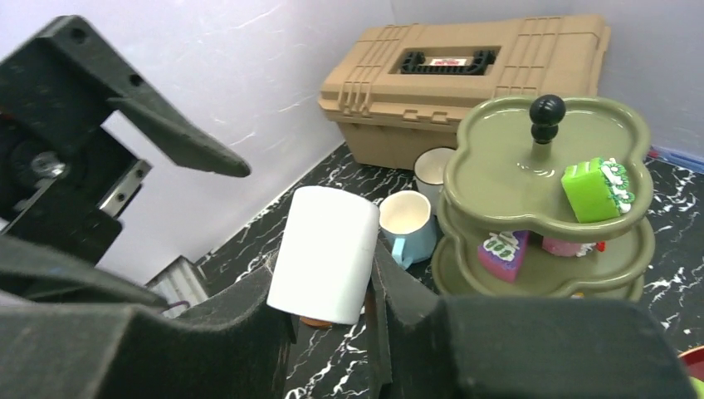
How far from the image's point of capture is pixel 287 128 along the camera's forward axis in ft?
2.69

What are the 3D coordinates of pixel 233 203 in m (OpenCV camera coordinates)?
(-0.271, 0.000, 0.819)

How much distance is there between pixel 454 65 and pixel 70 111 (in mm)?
515

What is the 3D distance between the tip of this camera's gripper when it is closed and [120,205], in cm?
16.6

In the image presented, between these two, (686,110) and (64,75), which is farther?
(686,110)

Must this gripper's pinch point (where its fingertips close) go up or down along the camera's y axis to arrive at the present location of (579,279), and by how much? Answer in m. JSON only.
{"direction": "down", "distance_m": 0.066}

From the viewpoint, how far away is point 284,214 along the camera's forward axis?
0.79 metres

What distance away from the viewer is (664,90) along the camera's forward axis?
555 millimetres

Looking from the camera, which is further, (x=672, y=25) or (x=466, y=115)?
(x=672, y=25)

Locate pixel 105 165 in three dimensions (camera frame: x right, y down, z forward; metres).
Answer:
(-0.158, -0.024, 0.227)

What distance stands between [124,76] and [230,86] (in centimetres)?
53.2

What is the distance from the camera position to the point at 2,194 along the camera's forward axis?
0.610ft

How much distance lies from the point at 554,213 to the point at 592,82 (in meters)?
0.27

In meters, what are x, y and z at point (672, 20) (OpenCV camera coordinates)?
(0.448, -0.256, 0.500)

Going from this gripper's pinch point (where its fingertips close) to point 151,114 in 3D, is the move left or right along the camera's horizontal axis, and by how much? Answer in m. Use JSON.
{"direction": "left", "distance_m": 0.105}

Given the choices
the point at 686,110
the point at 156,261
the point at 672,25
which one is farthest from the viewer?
the point at 156,261

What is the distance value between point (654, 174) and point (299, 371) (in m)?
0.66

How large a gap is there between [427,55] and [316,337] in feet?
1.70

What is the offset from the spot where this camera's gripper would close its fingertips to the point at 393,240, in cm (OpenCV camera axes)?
(7.1, 3.9, 40.0)

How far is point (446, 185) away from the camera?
373 mm

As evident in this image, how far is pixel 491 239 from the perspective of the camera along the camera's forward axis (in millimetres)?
418

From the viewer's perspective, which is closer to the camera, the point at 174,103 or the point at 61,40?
the point at 61,40

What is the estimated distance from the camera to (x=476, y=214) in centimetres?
34.4

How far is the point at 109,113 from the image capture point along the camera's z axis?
212mm

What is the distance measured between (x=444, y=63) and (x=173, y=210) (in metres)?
0.59

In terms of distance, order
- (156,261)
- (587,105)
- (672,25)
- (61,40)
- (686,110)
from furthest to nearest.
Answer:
1. (156,261)
2. (686,110)
3. (672,25)
4. (587,105)
5. (61,40)

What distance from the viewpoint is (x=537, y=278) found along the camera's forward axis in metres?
0.41
